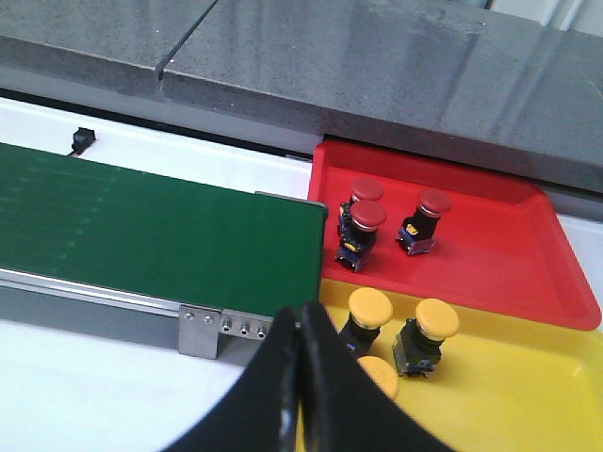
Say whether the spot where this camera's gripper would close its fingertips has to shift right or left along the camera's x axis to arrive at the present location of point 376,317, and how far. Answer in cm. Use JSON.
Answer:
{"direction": "right", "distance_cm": 6.1}

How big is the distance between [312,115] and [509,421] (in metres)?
0.40

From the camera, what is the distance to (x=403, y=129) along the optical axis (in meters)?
0.60

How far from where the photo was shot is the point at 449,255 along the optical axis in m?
0.56

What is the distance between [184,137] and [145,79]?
9.3cm

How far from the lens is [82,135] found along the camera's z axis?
593mm

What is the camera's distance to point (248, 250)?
421 millimetres

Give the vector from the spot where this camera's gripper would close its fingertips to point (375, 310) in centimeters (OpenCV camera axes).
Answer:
(6.1, 4.7, 27.0)

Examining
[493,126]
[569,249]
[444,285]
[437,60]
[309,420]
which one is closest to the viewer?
[309,420]

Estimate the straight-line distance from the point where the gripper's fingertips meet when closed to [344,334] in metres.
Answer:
0.31

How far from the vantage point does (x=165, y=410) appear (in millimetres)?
374

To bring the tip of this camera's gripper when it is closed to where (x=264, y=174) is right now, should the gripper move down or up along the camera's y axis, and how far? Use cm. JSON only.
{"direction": "up", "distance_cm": 8.7}

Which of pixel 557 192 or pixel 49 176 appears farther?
pixel 557 192

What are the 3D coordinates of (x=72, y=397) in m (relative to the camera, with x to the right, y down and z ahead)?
(-0.178, 0.144, 0.368)

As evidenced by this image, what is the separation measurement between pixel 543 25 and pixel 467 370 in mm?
926

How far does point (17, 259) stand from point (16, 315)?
0.07 m

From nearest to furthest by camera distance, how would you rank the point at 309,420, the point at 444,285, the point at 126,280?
the point at 309,420
the point at 126,280
the point at 444,285

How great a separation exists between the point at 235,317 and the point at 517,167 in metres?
0.45

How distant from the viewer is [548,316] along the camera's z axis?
0.47 m

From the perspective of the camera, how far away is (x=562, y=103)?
2.420 ft

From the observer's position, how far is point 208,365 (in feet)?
1.34

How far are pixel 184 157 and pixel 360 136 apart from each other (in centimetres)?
23.7

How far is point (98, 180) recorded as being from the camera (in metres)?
0.45

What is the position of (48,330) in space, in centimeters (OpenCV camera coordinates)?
(-21.8, 10.1, 40.7)

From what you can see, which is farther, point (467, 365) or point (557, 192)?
point (557, 192)

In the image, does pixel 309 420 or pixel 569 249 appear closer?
pixel 309 420

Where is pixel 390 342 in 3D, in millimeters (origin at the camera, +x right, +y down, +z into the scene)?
(91, 125, 459)
